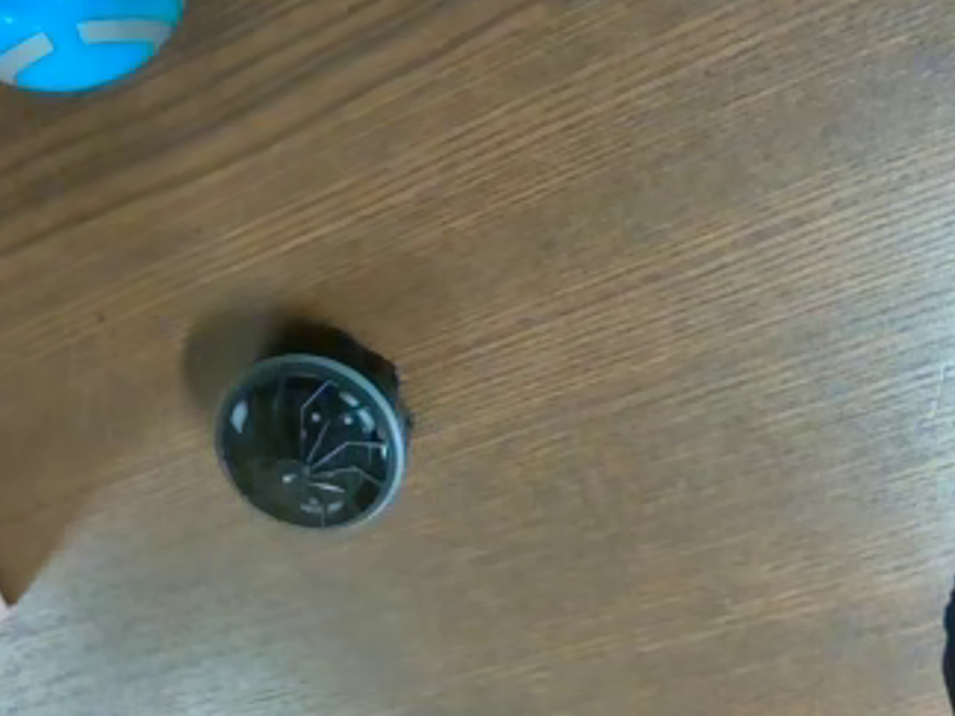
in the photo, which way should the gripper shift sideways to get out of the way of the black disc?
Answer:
right
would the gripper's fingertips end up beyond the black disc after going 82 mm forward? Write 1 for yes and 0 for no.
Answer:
0
